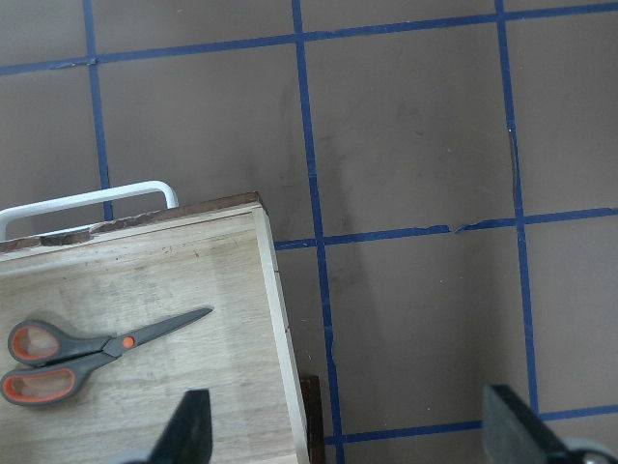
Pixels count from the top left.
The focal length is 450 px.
[INFO] end effector to the scissors at <63, 360> axial (cm): 24.1
[INFO] the scissors at <63, 360> lateral side: left
